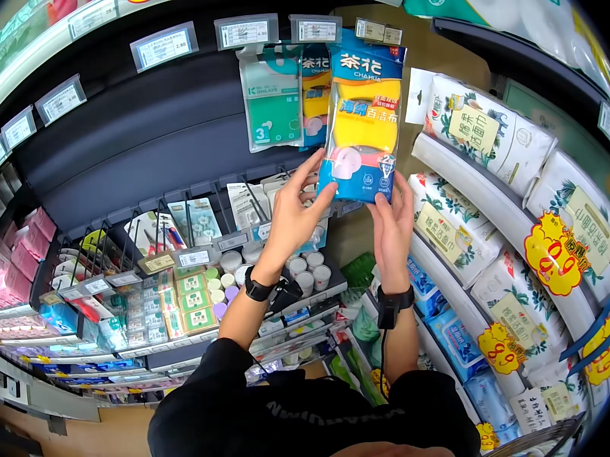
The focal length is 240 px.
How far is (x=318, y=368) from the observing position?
57.77 inches

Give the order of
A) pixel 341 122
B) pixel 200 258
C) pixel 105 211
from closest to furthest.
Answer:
pixel 341 122 → pixel 200 258 → pixel 105 211

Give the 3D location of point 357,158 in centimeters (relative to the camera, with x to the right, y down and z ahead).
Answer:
(8.1, -10.8, 34.8)

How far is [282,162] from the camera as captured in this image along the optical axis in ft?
2.126

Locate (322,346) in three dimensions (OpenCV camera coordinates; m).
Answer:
(0.134, 0.820, 1.501)

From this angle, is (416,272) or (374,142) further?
(416,272)

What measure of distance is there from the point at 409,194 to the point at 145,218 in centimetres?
64.5

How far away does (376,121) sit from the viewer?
0.335 m

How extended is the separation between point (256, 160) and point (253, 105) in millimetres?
173

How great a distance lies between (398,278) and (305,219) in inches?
7.29

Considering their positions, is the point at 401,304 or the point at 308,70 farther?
the point at 308,70

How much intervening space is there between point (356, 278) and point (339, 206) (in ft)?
2.445

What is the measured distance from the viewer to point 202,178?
569 millimetres

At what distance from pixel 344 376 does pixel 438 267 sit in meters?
1.155

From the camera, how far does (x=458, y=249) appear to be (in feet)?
1.075

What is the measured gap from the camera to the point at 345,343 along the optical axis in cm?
119.0

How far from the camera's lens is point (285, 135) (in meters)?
0.546

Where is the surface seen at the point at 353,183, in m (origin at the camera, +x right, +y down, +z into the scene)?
(0.079, -0.072, 0.368)

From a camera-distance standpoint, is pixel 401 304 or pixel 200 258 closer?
pixel 401 304

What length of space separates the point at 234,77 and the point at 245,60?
47 mm

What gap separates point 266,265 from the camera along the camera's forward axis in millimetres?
361

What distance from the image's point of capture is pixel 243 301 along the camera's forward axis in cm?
38.0

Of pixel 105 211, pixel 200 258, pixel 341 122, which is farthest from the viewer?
pixel 105 211
